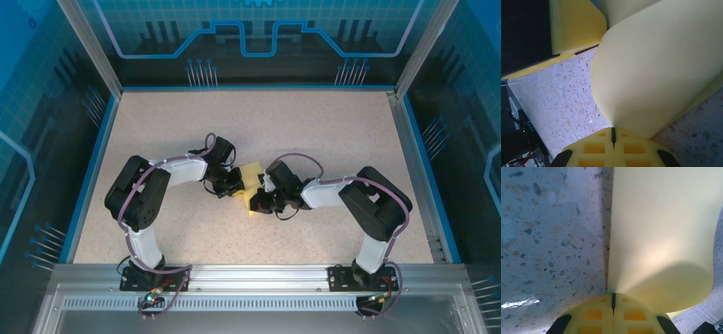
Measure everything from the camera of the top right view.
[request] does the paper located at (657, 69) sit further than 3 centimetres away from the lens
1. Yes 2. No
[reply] 1.
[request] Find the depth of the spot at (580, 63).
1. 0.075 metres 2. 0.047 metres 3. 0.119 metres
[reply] 3.
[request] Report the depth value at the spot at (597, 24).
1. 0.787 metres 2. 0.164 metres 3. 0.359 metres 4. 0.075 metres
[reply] 4.
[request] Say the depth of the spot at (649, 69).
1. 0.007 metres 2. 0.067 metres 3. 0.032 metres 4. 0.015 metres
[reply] 2.
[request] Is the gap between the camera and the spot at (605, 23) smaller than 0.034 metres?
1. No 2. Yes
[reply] 1.
